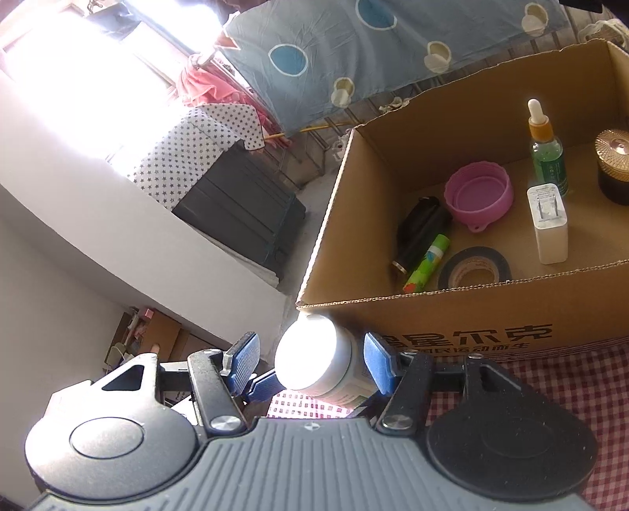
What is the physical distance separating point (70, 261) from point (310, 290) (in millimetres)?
1018

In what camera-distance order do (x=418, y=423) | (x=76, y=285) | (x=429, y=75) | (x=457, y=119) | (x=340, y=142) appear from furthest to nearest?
(x=340, y=142), (x=429, y=75), (x=76, y=285), (x=457, y=119), (x=418, y=423)

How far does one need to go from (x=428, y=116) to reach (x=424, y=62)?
1.239 metres

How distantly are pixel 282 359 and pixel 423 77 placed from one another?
4.862 feet

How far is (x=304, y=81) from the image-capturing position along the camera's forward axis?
4.369ft

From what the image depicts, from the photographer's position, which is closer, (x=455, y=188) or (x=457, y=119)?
(x=457, y=119)

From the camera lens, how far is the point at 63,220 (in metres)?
0.586

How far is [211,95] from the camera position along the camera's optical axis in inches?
56.18

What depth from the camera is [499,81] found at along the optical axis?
0.583 ft

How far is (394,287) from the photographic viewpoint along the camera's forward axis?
0.865 feet

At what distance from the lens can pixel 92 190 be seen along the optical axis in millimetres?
660

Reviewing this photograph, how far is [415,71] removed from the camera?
111.8cm

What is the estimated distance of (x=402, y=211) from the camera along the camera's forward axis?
30.5 cm

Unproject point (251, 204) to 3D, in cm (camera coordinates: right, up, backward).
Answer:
(-24.9, 25.7, -116.6)

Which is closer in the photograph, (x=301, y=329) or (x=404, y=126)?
(x=301, y=329)

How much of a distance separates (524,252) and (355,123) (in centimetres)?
157.1

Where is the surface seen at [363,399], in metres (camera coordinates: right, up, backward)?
(0.033, -0.084, -0.174)

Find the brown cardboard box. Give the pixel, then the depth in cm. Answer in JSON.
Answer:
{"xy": [451, 326], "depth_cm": 14.7}
